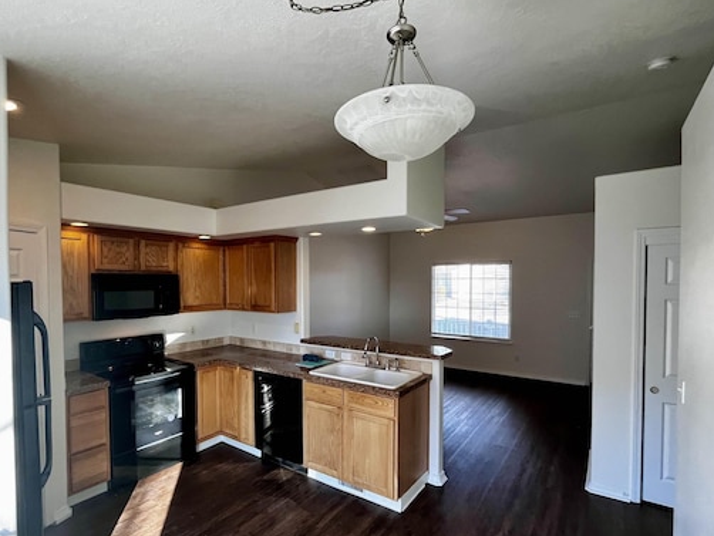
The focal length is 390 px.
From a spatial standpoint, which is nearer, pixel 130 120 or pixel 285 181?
pixel 130 120

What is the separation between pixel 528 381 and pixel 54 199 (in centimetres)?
660

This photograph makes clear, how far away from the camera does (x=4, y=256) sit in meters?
1.58

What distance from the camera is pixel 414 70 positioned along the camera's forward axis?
204 centimetres

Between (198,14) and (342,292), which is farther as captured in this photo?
(342,292)

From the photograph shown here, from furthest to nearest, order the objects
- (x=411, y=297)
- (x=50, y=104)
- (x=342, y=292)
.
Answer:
(x=411, y=297) → (x=342, y=292) → (x=50, y=104)

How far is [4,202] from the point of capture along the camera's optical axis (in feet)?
5.24

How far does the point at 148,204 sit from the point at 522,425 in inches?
178

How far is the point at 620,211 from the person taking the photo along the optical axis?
3043mm

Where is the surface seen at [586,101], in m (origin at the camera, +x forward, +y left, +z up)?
(2.57, -1.44, 1.04)

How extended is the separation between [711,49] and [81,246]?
413 centimetres

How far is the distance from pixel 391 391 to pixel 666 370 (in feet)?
6.57

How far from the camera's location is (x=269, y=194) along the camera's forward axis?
179 inches

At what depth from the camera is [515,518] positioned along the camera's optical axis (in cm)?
268

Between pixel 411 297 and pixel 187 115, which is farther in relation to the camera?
pixel 411 297

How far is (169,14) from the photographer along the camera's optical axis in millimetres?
1485

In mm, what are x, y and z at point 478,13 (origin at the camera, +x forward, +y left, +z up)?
(1599, -470, 987)

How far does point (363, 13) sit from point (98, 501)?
3.60m

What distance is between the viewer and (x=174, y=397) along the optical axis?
3305mm

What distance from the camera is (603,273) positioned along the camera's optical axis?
10.2 feet

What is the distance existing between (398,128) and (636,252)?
8.68ft

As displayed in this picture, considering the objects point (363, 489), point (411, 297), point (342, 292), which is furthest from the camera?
point (411, 297)

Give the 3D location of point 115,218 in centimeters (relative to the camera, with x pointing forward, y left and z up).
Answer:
(302, 192, 39)
